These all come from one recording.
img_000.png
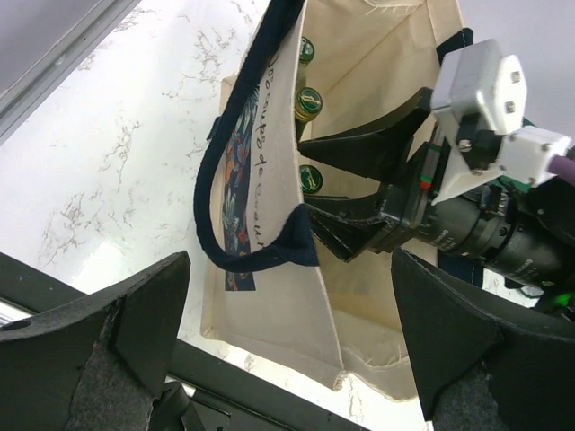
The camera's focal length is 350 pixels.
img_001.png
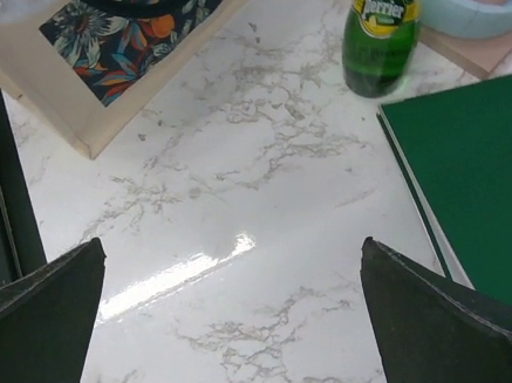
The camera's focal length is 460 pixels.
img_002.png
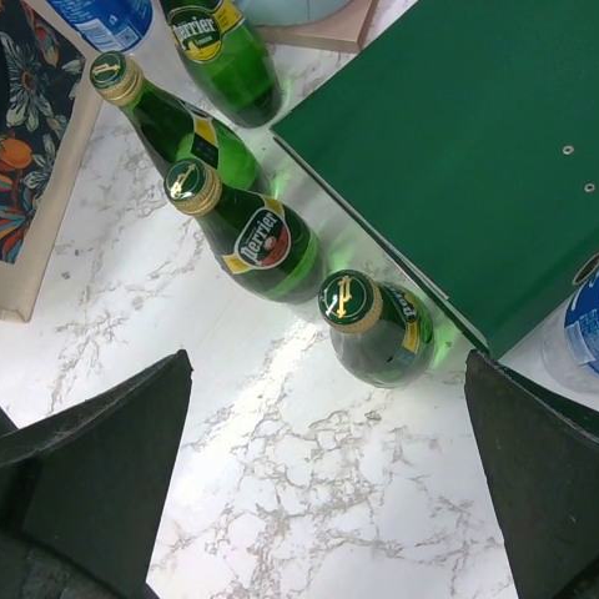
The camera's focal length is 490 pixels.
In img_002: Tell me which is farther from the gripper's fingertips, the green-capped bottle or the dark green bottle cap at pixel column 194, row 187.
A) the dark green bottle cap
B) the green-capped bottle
B
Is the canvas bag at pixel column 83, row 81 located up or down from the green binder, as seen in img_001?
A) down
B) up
B
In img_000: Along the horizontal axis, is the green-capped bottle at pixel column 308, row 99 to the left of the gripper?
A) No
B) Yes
A
